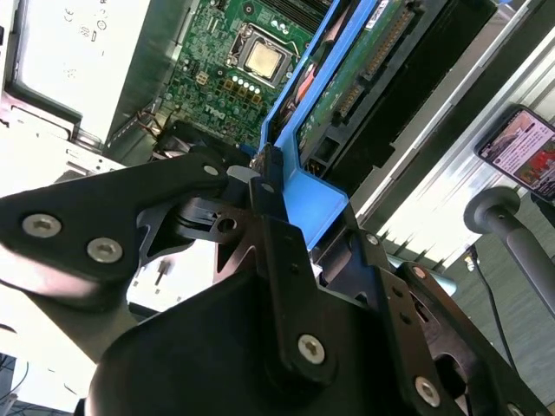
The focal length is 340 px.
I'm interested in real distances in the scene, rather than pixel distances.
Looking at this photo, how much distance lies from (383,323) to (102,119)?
287mm

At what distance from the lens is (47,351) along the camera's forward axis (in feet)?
0.214

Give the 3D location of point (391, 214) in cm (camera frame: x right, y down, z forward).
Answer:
(10.7, 0.8, 31.8)

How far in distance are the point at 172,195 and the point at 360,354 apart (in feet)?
0.199

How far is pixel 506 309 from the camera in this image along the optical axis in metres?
1.866

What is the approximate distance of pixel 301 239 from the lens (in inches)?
3.74

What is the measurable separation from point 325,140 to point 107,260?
91 mm

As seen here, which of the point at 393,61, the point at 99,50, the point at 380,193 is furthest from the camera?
the point at 380,193

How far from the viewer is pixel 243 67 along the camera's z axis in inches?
15.51

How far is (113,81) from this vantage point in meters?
0.272

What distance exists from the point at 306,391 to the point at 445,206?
52.3 cm

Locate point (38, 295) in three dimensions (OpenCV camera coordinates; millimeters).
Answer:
(-44, 17, 62)

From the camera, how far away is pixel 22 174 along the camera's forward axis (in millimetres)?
305

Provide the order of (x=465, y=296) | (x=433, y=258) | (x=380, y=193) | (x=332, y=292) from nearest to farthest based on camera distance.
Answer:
1. (x=332, y=292)
2. (x=380, y=193)
3. (x=433, y=258)
4. (x=465, y=296)

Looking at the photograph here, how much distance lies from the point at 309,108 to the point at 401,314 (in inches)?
4.00

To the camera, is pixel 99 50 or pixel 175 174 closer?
pixel 175 174

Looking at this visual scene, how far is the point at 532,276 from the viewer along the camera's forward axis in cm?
45.3

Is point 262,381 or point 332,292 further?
point 332,292

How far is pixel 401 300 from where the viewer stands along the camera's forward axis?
9.3cm

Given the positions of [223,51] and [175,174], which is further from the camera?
[223,51]

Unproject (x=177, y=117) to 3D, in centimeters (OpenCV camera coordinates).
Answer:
(-12.4, -11.1, 42.9)

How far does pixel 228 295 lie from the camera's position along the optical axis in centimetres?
7.4

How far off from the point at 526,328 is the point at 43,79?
2.471 m
